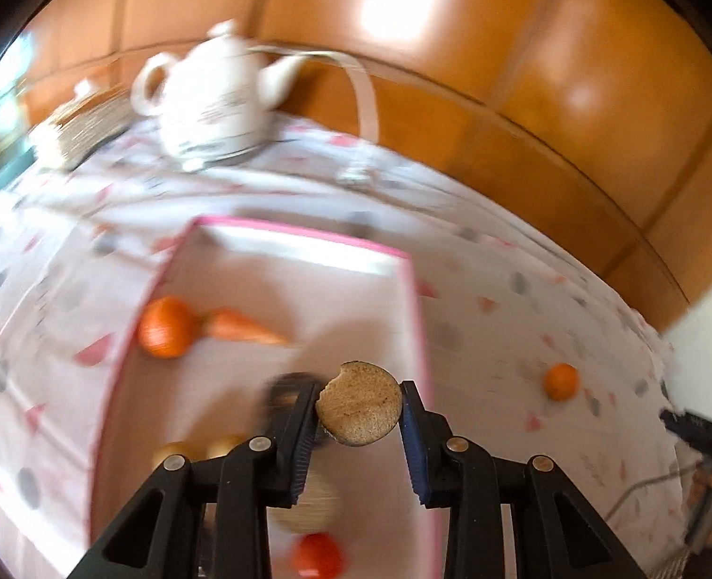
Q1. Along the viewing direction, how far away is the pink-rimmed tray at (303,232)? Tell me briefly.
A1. Roughly 23.6 centimeters from the viewpoint.

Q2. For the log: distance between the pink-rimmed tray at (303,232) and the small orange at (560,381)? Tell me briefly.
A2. approx 28.7 centimeters

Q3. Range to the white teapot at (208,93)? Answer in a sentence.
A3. It's 24.5 centimeters away.

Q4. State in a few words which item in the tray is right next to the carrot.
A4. An orange, round fruit

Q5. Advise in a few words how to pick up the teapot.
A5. Hold its handle, keep it upright

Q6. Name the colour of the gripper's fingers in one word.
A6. Black

